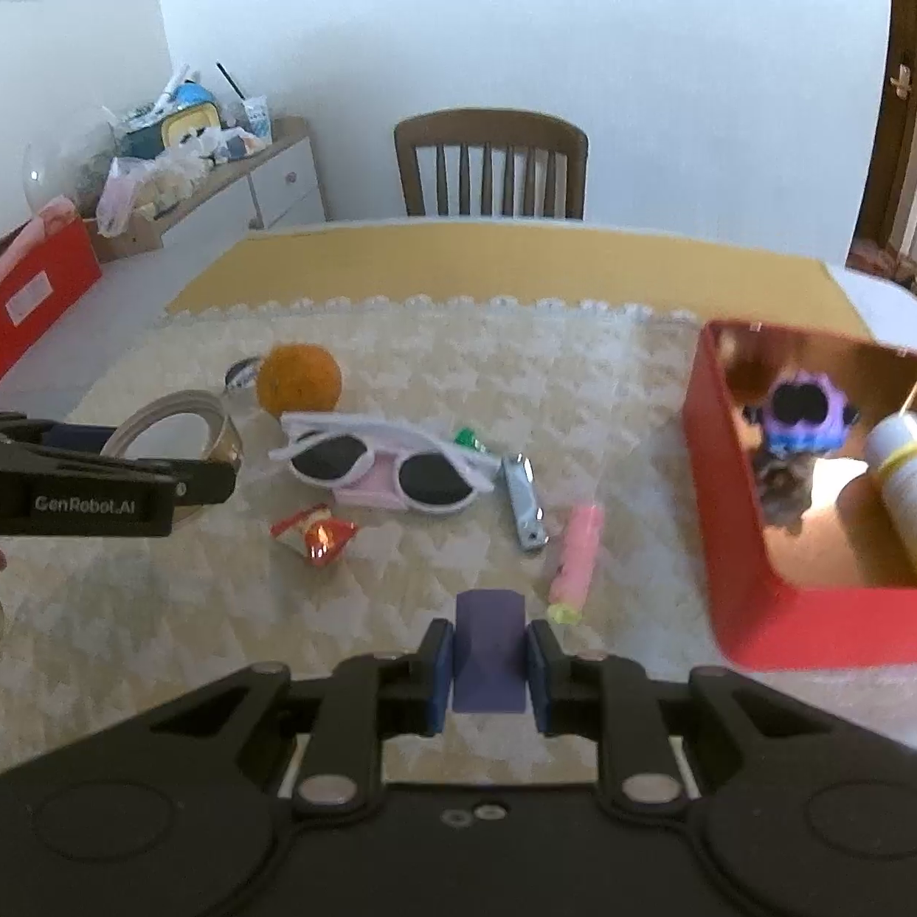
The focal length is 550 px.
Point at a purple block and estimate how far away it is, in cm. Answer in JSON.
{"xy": [489, 617], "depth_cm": 13.5}
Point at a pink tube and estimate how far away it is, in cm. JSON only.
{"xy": [583, 530], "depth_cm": 25.2}
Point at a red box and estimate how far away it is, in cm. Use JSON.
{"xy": [825, 597], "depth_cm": 16.9}
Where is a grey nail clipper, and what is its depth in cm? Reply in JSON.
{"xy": [518, 471], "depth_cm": 28.3}
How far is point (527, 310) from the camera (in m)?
0.403
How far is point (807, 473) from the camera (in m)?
0.283
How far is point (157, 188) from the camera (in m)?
0.626
